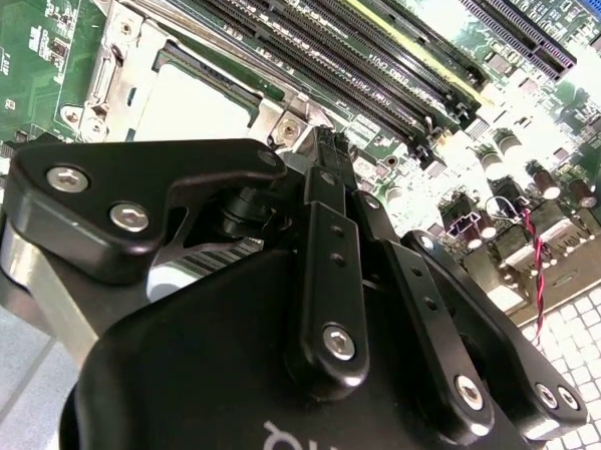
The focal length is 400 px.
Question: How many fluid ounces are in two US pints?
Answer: Two US pints contain 32 US fluid ounces.

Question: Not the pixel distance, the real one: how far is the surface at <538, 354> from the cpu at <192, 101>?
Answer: Around 14.3 cm.

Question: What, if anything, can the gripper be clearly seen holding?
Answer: Nothing clearly visible

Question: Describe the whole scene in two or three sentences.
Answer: A black robotic gripper with jointed fingers and silver screws fills the foreground. Behind it is a green computer circuit board with a metal-framed socket, long parallel slots and many small components. A twisted red and dark wire hangs on the right, near a pale tiled or gridded surface.

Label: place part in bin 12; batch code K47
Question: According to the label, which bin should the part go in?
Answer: Bin 12

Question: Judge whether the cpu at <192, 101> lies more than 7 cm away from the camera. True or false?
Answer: True.

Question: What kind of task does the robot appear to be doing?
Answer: Working on a computer motherboard

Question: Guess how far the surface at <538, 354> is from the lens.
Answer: Around 10.2 cm.

